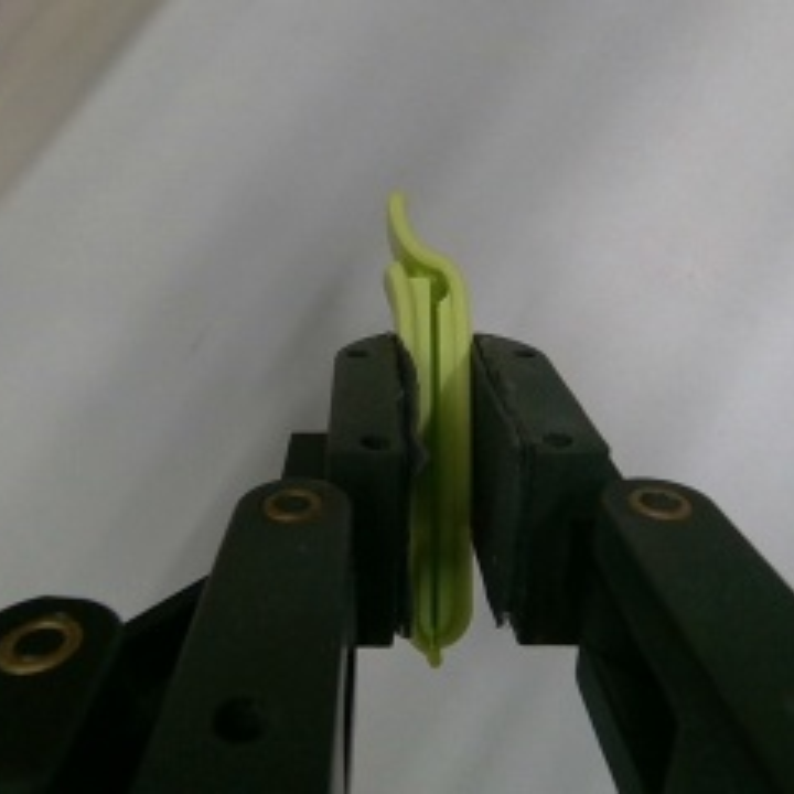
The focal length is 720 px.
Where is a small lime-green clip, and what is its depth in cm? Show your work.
Location: (428, 296)
Endpoints: (425, 247), (452, 643)
Apparent size = √((452 - 425)² + (643 - 247)²) = 397 px
Physical size ≈ 5.5 cm
Depth = focal length · physical size / apparent size = 720 · 5.5 / 397 = 10.0 cm
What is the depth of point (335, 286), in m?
0.154
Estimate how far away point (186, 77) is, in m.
0.167
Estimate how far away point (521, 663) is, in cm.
13.6
